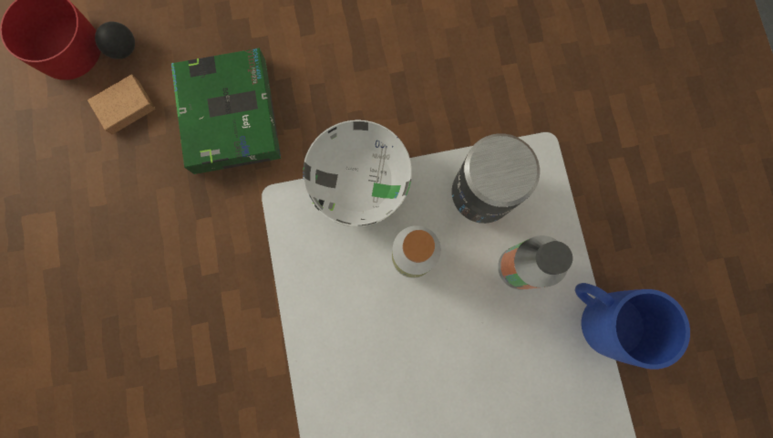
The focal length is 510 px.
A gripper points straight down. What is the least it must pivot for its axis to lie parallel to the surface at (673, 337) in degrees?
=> ~0 deg
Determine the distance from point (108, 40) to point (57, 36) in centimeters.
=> ~9.5 cm
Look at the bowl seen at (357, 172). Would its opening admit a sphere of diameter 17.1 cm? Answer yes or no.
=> No
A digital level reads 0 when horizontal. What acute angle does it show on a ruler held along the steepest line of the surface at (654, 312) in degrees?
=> ~89 deg
